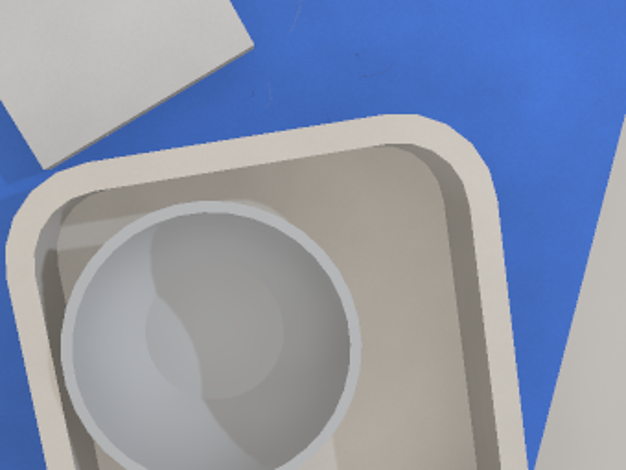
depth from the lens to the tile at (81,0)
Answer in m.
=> about 0.246 metres
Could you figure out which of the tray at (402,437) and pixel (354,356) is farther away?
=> the tray at (402,437)
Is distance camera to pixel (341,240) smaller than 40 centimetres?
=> yes
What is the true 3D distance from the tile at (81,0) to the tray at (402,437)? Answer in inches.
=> about 6.3 inches
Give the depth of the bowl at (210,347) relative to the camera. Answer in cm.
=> about 25.8 centimetres
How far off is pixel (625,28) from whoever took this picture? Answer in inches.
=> about 10.6 inches
